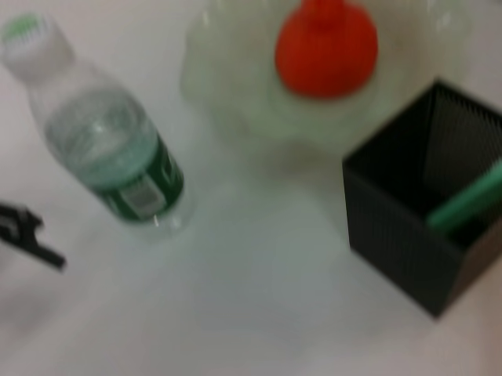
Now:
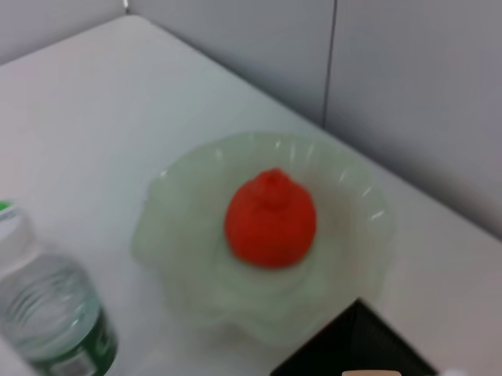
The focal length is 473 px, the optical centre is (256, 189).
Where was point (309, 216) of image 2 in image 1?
[368, 34]
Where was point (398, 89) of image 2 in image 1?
out of view
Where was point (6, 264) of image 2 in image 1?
[53, 88]
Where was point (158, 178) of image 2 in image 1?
[197, 19]
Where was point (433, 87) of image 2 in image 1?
out of view
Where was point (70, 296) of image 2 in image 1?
[124, 121]
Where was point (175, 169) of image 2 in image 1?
[214, 8]
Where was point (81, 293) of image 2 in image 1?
[135, 118]
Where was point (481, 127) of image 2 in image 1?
out of view
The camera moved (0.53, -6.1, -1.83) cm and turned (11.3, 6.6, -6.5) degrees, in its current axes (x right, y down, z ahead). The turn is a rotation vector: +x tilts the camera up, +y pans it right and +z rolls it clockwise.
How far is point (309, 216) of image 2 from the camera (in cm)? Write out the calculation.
Same point in image 1: (368, 34)
Lens distortion: small
Corrected for the turn = (368, 34) rotated by (-11.3, -6.6, 6.5) degrees = (319, 144)
Shift in y = 144 − 216 = -72 px
Pixels from centre = 144 − 189 = -45 px
Depth = (focal length × move down − pixels from centre × move ahead) ÷ shift = (473 × (-6.1) − (-45) × (-1.83)) ÷ (-72) = (-2885.3 − 82.35) ÷ (-72) = -2967.65 ÷ (-72) = 41.2 cm
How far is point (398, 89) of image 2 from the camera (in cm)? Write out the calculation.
Same point in image 1: out of view, so can't triangulate
Estimated depth ≈ 47.4 cm
